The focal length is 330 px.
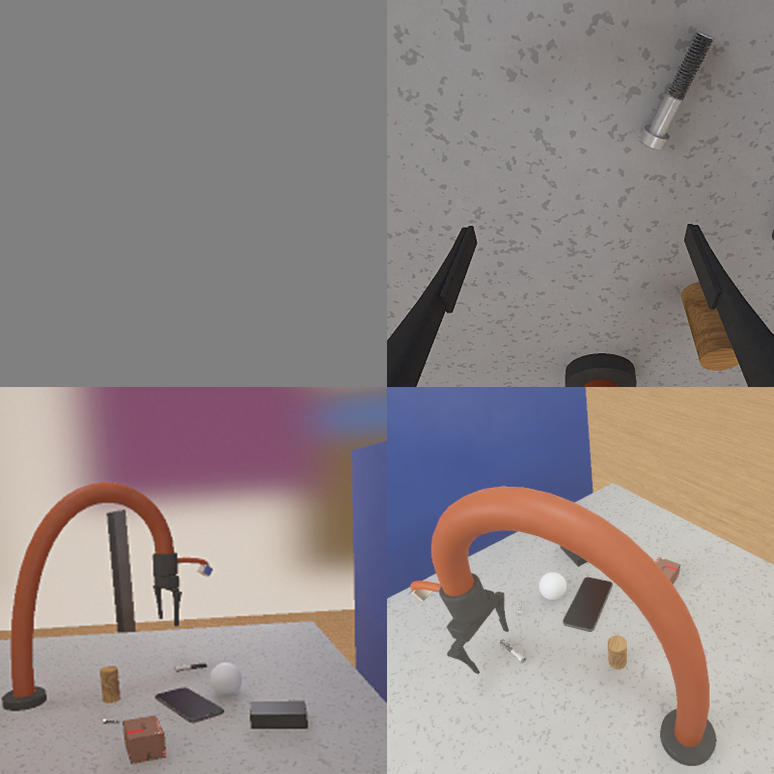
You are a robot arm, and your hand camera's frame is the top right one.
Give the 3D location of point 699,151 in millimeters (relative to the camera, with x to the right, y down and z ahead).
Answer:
(89, -32, 245)

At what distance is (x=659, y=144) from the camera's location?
221mm

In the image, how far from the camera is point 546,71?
0.21 m

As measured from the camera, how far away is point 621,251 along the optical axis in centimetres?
31.1

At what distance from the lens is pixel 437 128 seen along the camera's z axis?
0.23m

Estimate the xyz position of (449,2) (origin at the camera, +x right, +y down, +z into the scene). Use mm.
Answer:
(-75, -110, 185)

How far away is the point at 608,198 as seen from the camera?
27.3 cm

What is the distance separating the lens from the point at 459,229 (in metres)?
0.29

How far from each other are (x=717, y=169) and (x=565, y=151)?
11.8 centimetres

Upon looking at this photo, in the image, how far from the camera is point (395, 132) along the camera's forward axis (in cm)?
23.6

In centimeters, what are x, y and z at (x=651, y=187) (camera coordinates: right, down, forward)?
(5.7, -0.5, 26.6)

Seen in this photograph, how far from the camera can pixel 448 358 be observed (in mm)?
426

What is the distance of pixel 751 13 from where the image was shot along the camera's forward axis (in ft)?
0.62

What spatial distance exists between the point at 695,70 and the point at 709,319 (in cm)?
22.3
